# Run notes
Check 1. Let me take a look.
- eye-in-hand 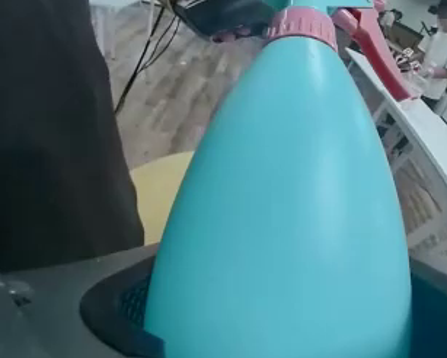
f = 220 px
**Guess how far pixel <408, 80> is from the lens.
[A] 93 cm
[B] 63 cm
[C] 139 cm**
A

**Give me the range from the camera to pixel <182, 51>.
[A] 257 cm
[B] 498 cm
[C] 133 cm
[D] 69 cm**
A

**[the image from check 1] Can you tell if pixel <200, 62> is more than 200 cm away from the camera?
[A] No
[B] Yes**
B

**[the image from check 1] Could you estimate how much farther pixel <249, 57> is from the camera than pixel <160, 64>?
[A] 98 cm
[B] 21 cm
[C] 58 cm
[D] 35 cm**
C

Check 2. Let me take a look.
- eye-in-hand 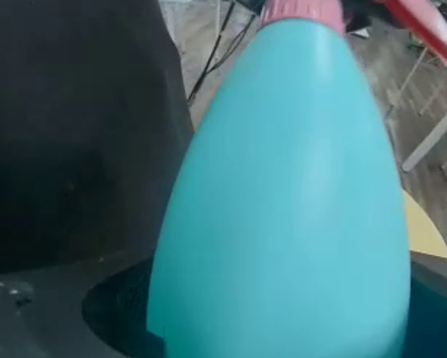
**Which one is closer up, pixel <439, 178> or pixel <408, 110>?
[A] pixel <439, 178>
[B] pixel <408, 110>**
A

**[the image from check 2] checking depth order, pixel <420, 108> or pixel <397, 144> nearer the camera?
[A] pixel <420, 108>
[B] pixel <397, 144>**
B

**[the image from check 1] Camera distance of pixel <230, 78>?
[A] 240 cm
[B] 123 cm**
A

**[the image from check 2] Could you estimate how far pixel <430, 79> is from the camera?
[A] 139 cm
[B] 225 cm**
B

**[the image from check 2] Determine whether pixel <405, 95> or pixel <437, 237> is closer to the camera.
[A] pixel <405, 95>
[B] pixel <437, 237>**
B

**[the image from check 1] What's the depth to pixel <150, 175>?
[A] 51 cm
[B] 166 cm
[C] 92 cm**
A

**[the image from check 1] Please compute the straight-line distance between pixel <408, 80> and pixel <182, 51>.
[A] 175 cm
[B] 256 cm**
B

